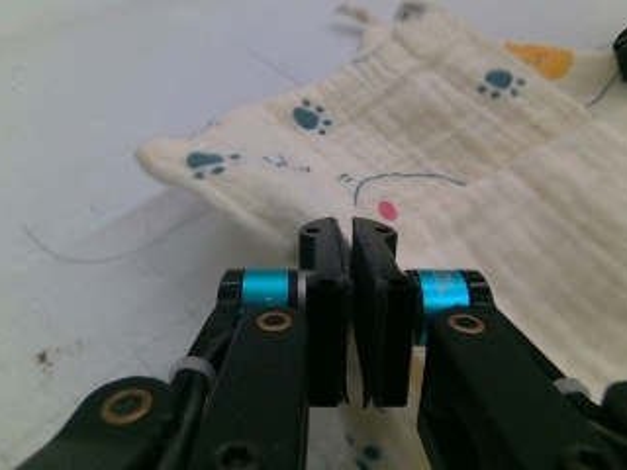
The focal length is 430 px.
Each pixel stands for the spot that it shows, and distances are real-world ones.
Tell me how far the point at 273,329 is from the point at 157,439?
0.024 metres

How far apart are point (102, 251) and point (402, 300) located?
116 millimetres

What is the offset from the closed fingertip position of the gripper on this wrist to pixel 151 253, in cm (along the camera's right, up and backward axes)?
(-6.5, 0.1, -3.8)

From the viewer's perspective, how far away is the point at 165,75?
22.1cm

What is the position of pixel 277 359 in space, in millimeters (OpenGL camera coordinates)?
(-5, -18, -62)

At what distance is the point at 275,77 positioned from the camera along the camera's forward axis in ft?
0.755

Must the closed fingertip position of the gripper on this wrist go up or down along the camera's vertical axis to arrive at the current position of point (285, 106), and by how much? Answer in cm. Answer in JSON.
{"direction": "up", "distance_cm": 6.7}

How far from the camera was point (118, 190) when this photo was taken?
6.62 inches

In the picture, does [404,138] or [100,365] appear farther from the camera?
[404,138]

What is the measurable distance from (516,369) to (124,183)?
158 millimetres

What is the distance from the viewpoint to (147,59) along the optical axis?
229 mm

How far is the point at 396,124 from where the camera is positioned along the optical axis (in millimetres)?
201

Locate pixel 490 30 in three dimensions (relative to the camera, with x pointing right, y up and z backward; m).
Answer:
(0.120, 0.140, -0.291)

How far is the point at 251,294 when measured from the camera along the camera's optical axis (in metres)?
0.084

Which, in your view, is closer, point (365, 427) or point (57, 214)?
point (365, 427)

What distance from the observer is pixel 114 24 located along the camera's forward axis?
249 mm

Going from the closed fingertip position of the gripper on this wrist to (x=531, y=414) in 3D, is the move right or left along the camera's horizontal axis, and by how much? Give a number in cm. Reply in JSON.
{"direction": "right", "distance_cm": 2.1}

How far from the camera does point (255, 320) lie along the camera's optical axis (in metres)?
0.071

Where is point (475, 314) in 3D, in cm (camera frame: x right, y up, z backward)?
(2.8, -1.4, -7.4)

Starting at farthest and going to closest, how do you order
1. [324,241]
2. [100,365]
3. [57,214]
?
1. [57,214]
2. [100,365]
3. [324,241]

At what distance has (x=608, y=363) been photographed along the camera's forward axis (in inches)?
4.80

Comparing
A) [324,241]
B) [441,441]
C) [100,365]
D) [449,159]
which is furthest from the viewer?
[449,159]

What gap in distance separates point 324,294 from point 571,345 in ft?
0.298

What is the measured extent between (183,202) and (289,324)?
0.366 feet

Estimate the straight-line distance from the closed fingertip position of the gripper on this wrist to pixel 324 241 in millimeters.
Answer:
18

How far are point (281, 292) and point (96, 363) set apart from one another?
0.077 metres

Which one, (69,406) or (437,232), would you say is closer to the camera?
(69,406)
